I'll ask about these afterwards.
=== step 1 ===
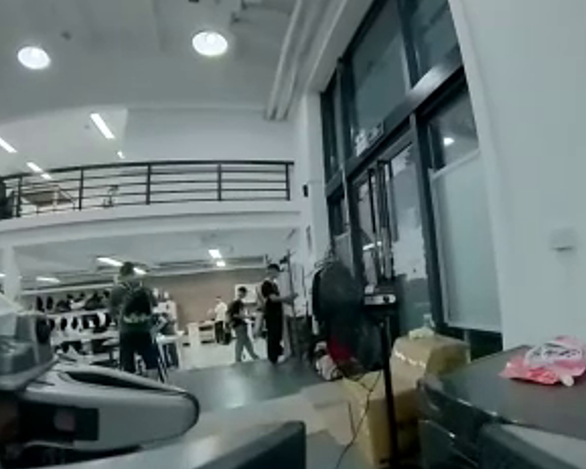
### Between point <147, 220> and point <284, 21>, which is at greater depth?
point <147, 220>

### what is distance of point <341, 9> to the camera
~3.41 m

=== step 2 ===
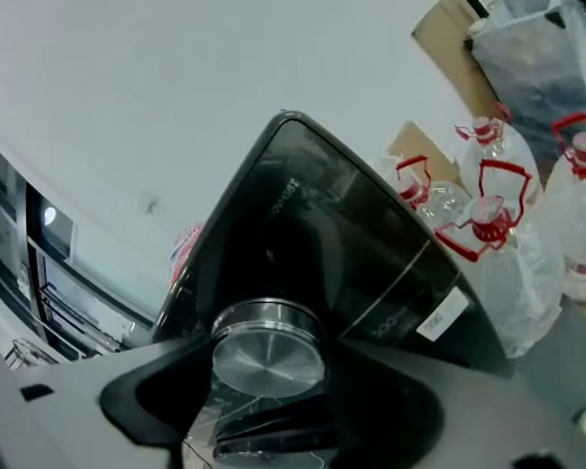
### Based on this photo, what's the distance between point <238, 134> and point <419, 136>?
~0.75 m

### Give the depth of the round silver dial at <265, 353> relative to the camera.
~0.08 m

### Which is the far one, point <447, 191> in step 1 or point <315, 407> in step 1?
point <315, 407> in step 1

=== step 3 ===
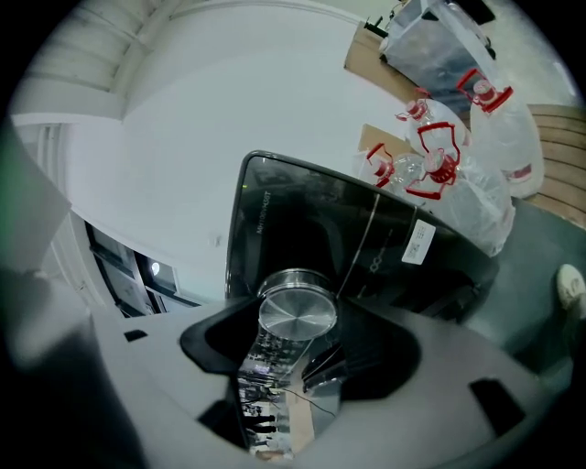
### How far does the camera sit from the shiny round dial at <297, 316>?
~0.09 m

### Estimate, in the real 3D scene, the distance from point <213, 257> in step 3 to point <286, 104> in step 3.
~1.13 m

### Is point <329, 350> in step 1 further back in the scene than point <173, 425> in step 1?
yep

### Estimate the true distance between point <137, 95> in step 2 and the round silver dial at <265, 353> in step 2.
~1.04 m

